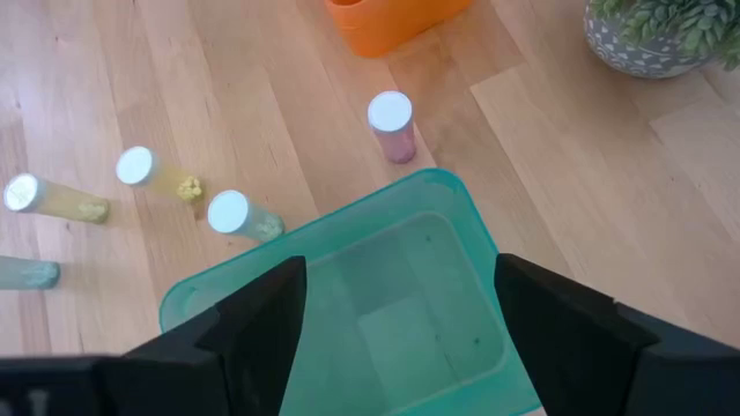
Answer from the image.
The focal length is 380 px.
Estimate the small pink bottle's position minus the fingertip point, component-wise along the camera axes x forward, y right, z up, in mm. (113, 1, 76)
